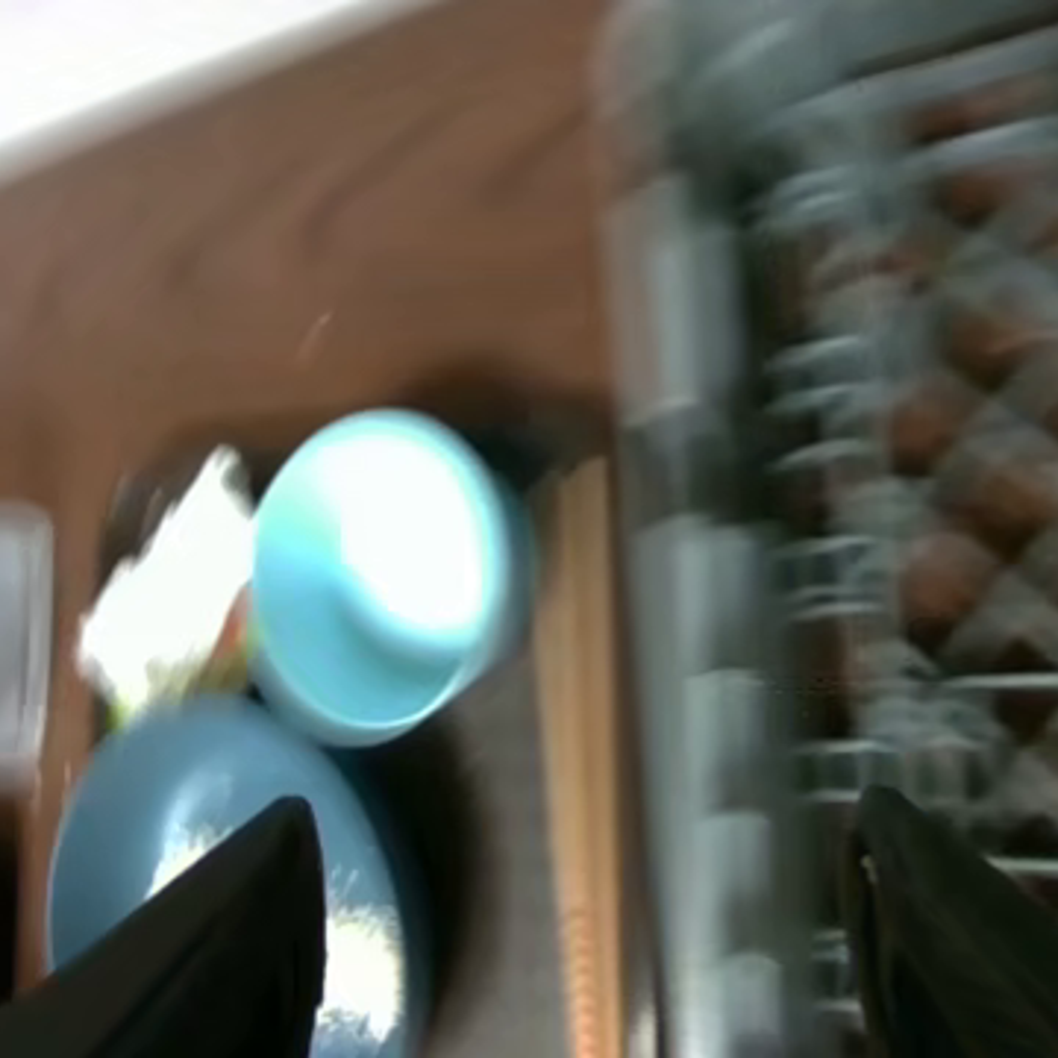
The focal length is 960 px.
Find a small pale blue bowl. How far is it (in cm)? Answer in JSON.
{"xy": [389, 583], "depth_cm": 41.1}
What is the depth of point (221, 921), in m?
0.070
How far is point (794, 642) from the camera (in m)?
0.315
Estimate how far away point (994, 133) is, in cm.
30.9
